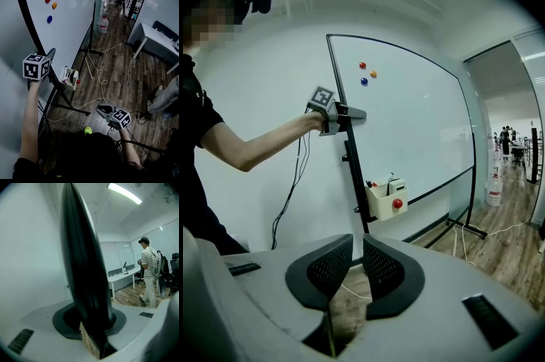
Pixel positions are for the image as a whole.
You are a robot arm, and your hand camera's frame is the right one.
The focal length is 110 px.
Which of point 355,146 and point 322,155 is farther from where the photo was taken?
point 322,155

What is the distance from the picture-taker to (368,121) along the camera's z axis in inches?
16.23

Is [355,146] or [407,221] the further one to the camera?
[407,221]

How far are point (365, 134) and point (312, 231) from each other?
83.6 centimetres

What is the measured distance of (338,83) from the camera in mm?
337

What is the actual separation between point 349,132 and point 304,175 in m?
0.508

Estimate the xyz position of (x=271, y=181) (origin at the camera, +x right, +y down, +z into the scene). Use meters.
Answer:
(-0.669, 0.004, 0.625)

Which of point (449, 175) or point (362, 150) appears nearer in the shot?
point (362, 150)

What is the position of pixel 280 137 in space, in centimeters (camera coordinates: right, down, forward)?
(-24.1, -12.8, 24.5)

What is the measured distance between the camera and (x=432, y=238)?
112.7 centimetres

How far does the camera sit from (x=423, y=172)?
1.787 feet

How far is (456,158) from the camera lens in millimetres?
620

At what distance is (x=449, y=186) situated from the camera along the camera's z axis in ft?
3.942

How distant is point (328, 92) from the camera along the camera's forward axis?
24.5cm

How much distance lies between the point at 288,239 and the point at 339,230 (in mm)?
456

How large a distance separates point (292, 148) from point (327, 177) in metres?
0.331

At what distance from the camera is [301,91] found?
59.7 centimetres
